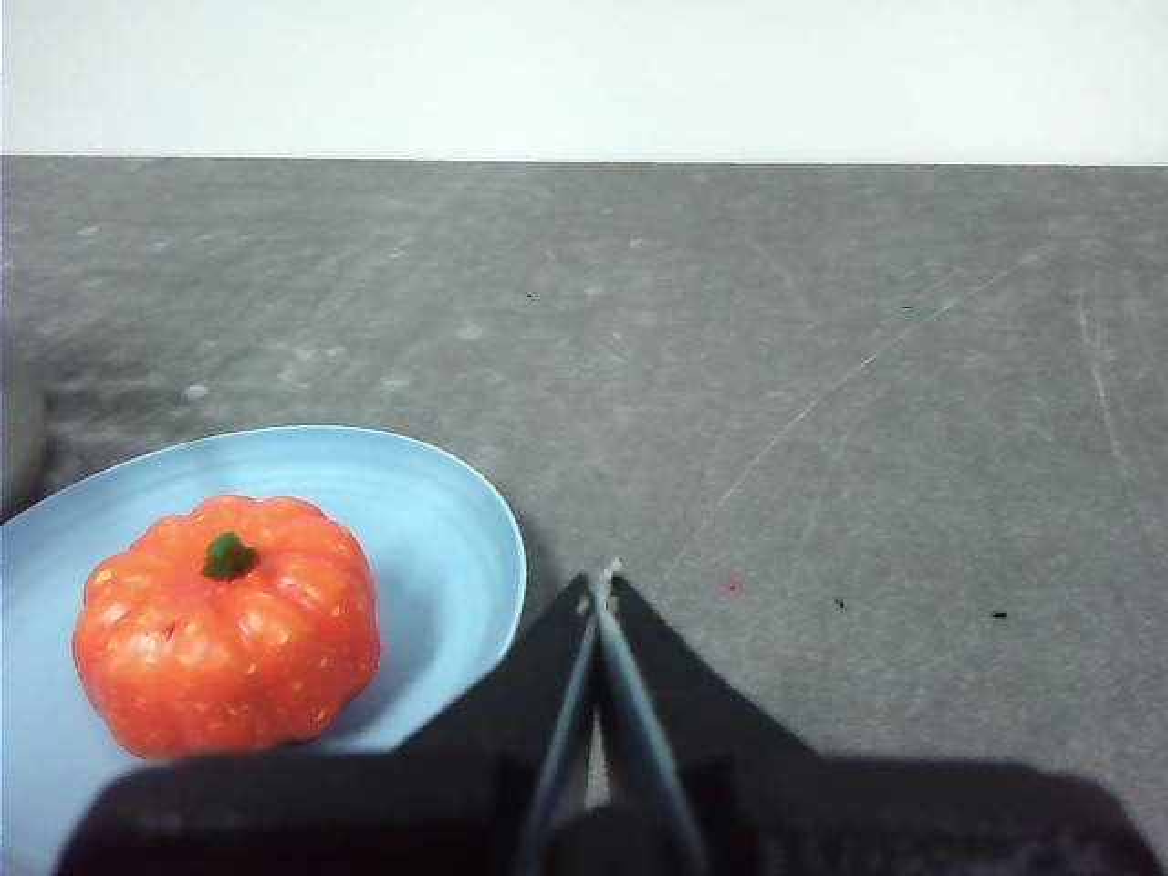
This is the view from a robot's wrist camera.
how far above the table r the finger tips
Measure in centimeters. About 11.6 cm.
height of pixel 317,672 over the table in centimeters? About 3.7 cm.
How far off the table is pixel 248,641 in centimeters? About 5.2 cm.
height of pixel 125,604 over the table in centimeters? About 5.8 cm.
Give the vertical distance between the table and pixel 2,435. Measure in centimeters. About 4.9 cm.
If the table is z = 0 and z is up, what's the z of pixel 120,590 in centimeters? About 5.8 cm.
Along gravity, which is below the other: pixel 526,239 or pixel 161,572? Pixel 526,239.
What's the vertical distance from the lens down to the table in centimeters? About 21.3 cm.
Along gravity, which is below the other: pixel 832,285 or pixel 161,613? Pixel 832,285.
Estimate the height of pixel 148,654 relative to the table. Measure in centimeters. About 5.4 cm.
